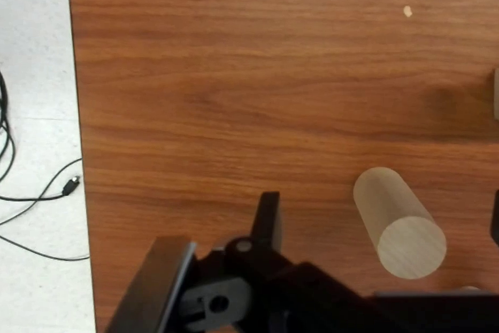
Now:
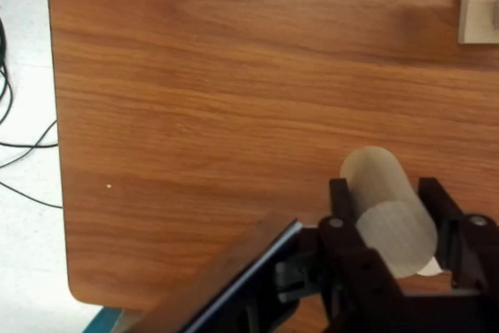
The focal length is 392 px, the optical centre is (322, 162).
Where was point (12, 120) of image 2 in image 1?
[15, 173]
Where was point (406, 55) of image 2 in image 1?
[442, 132]
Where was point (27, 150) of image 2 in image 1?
[31, 203]
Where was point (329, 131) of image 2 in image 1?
hidden
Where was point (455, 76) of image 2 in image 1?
[493, 150]
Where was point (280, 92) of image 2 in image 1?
[315, 175]
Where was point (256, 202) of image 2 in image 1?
hidden
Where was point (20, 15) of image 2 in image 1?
[21, 71]
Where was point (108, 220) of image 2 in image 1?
hidden
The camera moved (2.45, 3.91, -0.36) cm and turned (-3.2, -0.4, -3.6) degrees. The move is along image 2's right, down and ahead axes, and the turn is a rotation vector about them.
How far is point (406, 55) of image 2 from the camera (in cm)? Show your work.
Same point in image 1: (442, 132)
Lens distortion: small
Without the rotation = (442, 132) rotated by (3.2, 0.4, 3.6) degrees = (448, 118)
Disparity in y = 118 - 55 = 63 px
Pixels from centre = 118 - 162 = -44 px
Depth = (focal length * move down - pixels from centre * move ahead) / disparity = (392 * 3.91 - (-44) * (-0.36)) / 63 = (1532.72 - 15.84) / 63 = 1516.88 / 63 = 24.1 cm
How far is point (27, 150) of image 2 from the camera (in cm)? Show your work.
Same point in image 1: (31, 203)
Lens distortion: small
Without the rotation = (31, 203) rotated by (3.2, 0.4, 3.6) degrees = (35, 163)
Disparity in y = 163 - 150 = 13 px
Pixels from centre = 163 - 162 = 1 px
Depth = (focal length * move down - pixels from centre * move ahead) / disparity = (392 * 3.91 - 1 * (-0.36)) / 13 = (1532.72 - (-0.36)) / 13 = 1533.08 / 13 = 117.9 cm
